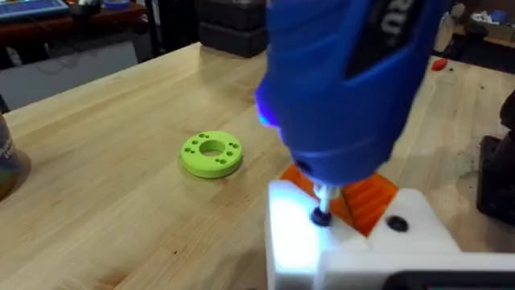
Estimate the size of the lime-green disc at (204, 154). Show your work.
Actual size ≈ 8.7 cm
Edge pixels: (180, 154), (242, 154)
Size in the image = 242 − 180 = 62 px
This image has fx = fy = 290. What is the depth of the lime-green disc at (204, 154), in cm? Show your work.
Depth = focal length × actual size / size in the image = 290 × 8.7 / 62 = 40.7 cm
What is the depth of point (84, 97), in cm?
55.3
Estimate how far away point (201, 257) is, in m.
0.311
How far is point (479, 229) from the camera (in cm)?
36.1
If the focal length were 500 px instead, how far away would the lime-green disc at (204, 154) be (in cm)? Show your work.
Depth = focal length × actual size / size in the image = 500 × 8.7 / 62 = 70.2 cm
